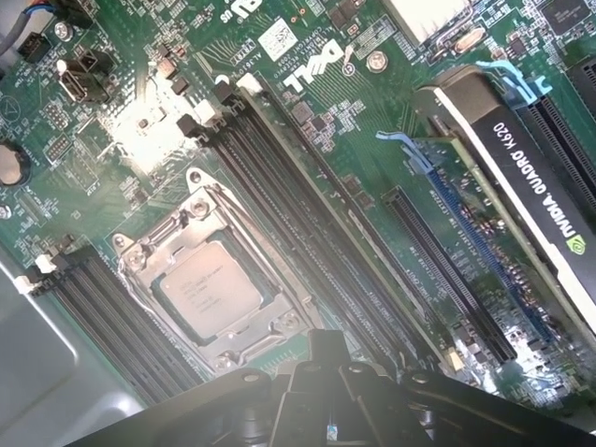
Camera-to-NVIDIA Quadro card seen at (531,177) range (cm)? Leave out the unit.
8.4

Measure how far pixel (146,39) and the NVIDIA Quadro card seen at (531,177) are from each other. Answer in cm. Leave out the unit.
16.0

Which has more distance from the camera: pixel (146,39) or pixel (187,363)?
pixel (187,363)

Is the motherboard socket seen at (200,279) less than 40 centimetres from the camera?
Yep.

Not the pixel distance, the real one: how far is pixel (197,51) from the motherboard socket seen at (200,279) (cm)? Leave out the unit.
10.3

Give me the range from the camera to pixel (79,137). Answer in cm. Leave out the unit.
18.0

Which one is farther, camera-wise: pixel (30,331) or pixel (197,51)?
pixel (30,331)

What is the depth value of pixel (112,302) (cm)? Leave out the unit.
19.6

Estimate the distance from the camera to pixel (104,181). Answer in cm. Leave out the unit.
18.3

